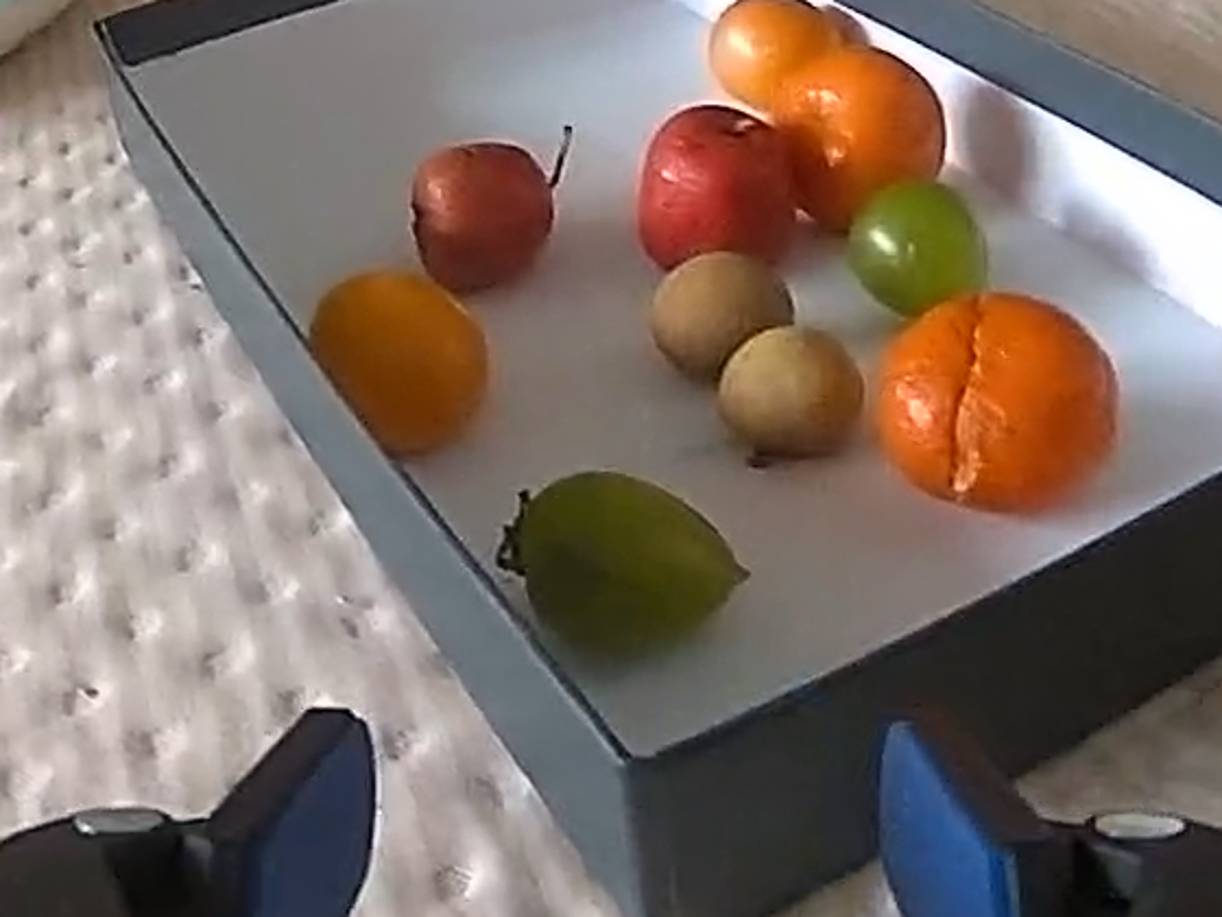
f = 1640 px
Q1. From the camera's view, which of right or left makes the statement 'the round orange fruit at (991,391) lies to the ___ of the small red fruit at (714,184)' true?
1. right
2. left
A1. 1

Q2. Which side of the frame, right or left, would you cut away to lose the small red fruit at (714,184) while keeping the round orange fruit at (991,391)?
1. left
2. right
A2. 1

